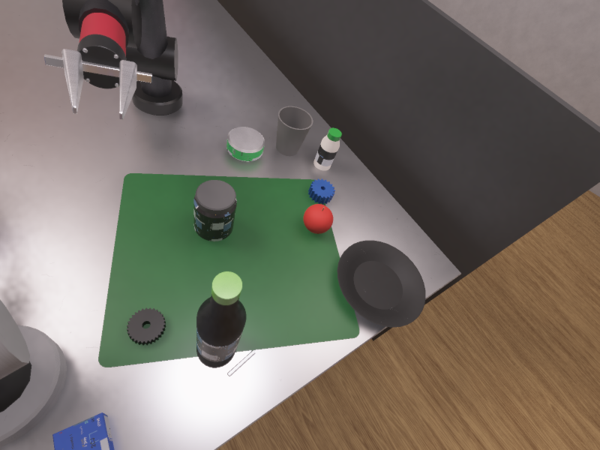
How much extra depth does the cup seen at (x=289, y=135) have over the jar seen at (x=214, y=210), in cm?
Roughly 20.0 cm farther from the camera.
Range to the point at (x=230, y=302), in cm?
Close to 34.2 cm.
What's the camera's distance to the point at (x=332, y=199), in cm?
The depth is 76.6 cm.
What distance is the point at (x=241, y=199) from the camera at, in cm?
Around 69.8 cm.
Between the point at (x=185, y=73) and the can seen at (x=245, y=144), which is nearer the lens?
The can seen at (x=245, y=144) is in front.
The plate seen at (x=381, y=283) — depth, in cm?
Somewhere near 66.0 cm.
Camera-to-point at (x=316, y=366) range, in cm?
54.4 cm from the camera.
